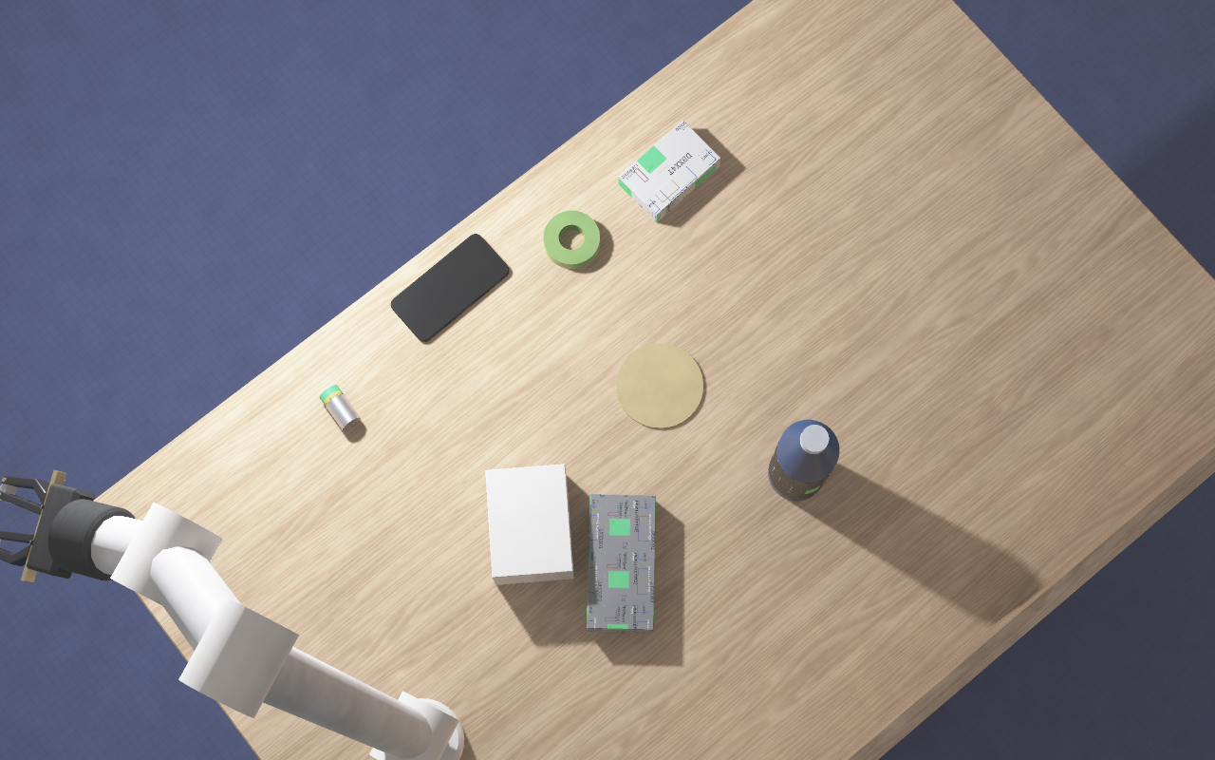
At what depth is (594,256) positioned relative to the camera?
2127 mm

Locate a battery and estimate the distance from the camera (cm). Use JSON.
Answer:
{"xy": [340, 408], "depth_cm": 206.0}

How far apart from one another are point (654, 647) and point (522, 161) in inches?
48.52

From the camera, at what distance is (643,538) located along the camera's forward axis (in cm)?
201.2

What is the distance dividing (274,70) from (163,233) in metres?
0.349

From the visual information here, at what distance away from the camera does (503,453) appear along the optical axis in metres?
2.072

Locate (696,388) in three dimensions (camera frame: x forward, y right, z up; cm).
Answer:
(208.6, 10.7, -1.0)

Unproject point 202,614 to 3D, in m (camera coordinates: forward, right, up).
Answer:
(1.449, -0.338, -0.195)

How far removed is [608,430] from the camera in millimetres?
2078

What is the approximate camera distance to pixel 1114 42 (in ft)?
10.059

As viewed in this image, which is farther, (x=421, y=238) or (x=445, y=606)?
(x=421, y=238)

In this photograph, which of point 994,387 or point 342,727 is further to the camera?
point 994,387

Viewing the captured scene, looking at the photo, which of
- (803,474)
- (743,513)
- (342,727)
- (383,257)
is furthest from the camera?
(383,257)

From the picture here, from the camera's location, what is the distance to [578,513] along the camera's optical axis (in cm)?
205.5

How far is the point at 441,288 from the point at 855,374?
20.15 inches

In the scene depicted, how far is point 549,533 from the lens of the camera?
198.2 centimetres

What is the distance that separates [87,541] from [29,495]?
1.399 m

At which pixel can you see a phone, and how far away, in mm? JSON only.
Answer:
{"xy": [450, 287], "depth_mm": 2113}

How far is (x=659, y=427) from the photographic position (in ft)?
6.808
